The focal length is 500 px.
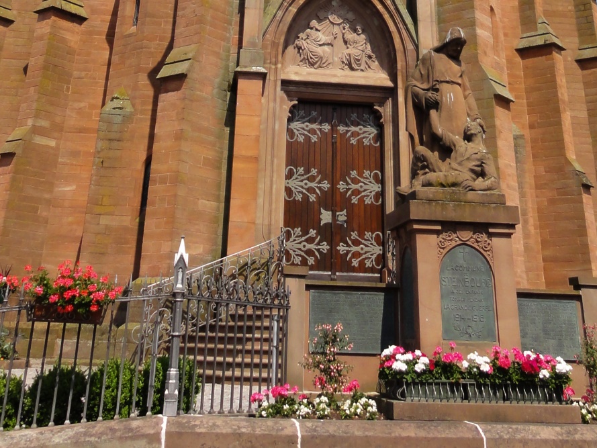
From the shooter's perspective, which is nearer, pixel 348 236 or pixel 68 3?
pixel 348 236

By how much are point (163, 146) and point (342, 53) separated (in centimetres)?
525

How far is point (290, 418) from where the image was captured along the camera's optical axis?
4547 mm

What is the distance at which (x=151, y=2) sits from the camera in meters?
13.8

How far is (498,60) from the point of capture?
1286 cm

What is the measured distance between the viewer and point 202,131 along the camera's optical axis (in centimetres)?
1127

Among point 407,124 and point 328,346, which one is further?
point 407,124

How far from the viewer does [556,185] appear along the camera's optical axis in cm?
1378

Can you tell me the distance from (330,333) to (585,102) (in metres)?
14.3

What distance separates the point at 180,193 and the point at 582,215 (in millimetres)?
10472

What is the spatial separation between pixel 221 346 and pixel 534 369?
4.87 meters

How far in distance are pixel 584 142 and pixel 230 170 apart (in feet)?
37.1

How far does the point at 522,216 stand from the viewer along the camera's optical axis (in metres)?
13.5

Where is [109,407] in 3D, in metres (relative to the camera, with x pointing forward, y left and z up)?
(4.79, 1.82, -1.76)

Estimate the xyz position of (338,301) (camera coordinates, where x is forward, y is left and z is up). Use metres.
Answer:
(7.02, -0.56, -1.09)

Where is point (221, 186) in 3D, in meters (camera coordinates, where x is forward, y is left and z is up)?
(11.35, 1.76, 0.86)

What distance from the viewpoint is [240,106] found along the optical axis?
439 inches

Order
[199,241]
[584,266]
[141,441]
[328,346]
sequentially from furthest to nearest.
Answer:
[584,266]
[199,241]
[328,346]
[141,441]

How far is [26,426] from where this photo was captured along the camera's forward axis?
176 inches

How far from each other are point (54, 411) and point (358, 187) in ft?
29.6

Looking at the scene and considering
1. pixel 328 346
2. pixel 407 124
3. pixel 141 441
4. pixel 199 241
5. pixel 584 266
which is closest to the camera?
pixel 141 441

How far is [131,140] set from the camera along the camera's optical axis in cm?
1258

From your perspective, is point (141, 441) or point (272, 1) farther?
point (272, 1)
